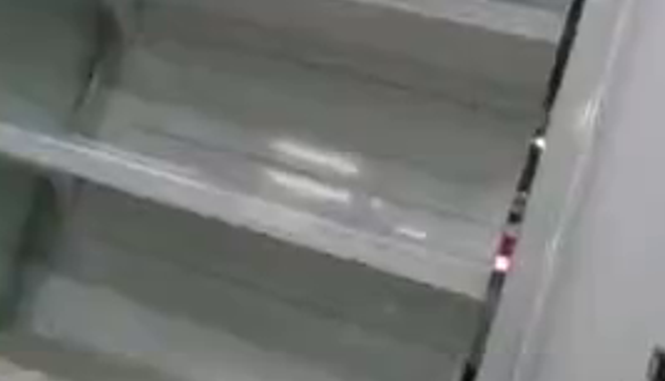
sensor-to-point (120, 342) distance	5.2 feet
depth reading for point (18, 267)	5.3 feet
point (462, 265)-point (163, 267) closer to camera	Point (462, 265)
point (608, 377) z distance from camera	4.6 feet
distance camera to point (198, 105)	5.3 feet
